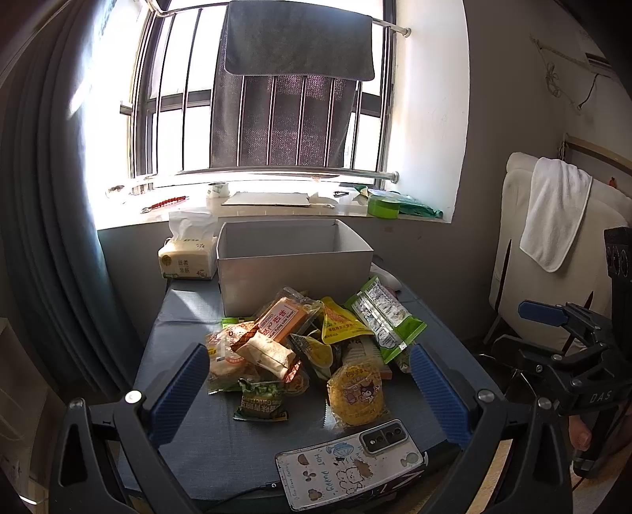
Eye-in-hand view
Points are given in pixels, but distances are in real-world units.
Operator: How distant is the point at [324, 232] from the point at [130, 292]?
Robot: That's roughly 62.2 cm.
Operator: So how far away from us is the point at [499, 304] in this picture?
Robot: I'd say 75.0 cm.
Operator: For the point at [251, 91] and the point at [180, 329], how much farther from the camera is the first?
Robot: 39.6 cm behind.
